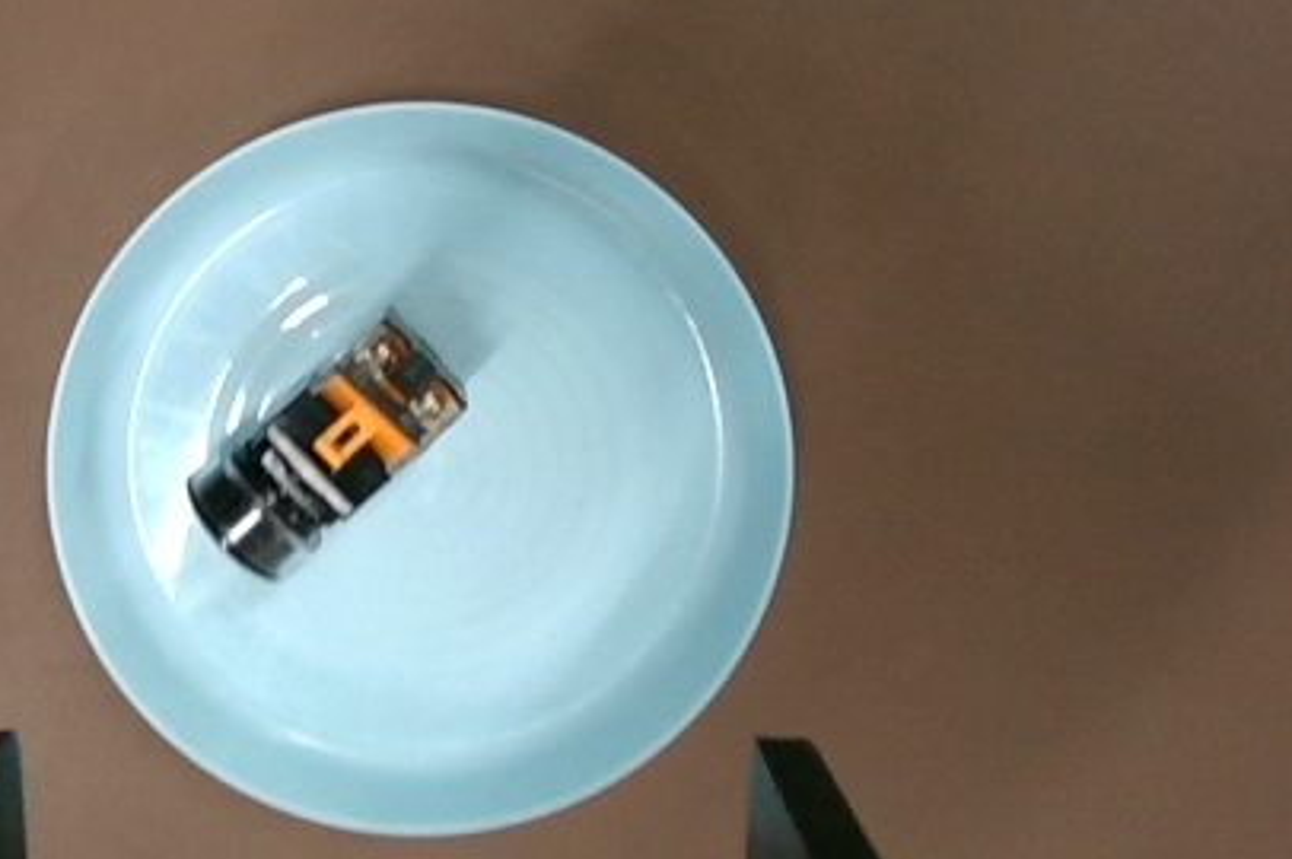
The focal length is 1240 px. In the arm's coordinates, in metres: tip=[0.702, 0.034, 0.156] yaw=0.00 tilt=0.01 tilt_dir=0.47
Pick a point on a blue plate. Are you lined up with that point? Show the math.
Blue plate: at (488, 644)
Going straight down, the gripper lands at: (418, 526)
Offset right in the image ≈ 0.018 m
Offset up in the image ≈ -0.032 m
Image right, in the arm's axes = (cos(yaw), sin(yaw)) = (cos(0.00), sin(0.00)) = (1.000, 0.000)
Image up, in the arm's axes = (-sin(yaw), cos(yaw)) = (0.000, 1.000)
Move = offset right × image right + offset up × image up = 0.018 × (1.000, 0.000) + (-0.032) × (0.000, 1.000) = (0.018, -0.032) m
New position = tip + move = (0.702, 0.034) + (0.018, -0.032) = (0.720, 0.002) m
Length of the move = √(0.018² + (-0.032)²) = 0.037 m
Lined up (within 0.02 m)? 0.037 ≥ 0.02, so no
